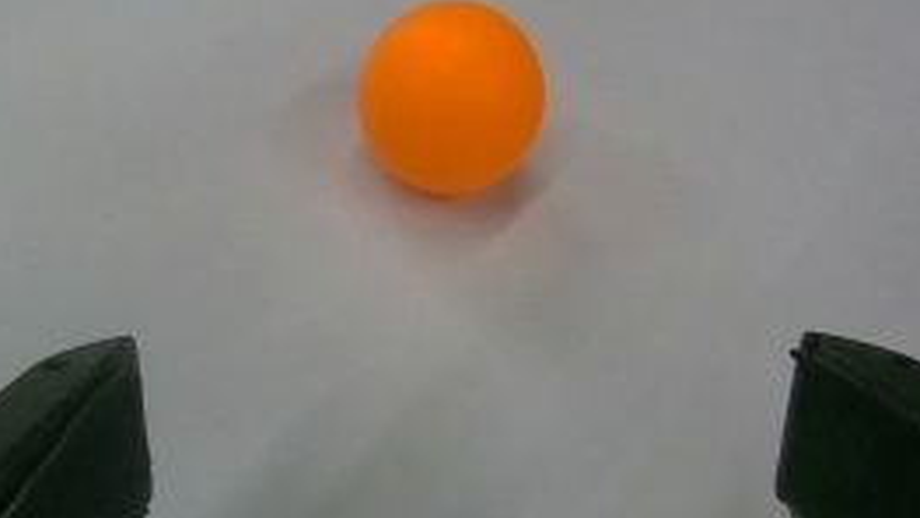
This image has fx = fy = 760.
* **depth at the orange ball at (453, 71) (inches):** 5.8
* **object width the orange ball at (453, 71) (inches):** 1.5
